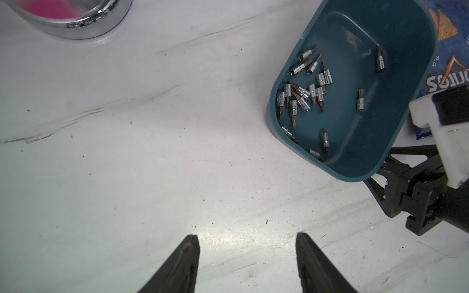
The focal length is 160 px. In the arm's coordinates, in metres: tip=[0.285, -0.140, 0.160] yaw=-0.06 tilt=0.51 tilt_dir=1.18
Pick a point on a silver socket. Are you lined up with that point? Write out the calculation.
Silver socket: at (305, 54)
Going straight down, the gripper lands at: (221, 185)
Gap right in the image ≈ 0.126 m
Gap up in the image ≈ 0.184 m
Image right, in the arm's axes = (cos(yaw), sin(yaw)) = (cos(-0.06), sin(-0.06)) = (0.998, -0.060)
Image up, in the arm's axes = (-sin(yaw), cos(yaw)) = (0.060, 0.998)
Move = gap right * image right + gap up * image up = 0.126 * (0.998, -0.060) + 0.184 * (0.060, 0.998) = (0.137, 0.176) m
New position = tip + move = (0.285, -0.140) + (0.137, 0.176) = (0.422, 0.036) m
Length of the move = sqrt(0.137^2 + 0.176^2) = 0.223 m
Lined up (within 0.02 m)? 0.223 >= 0.02, so no
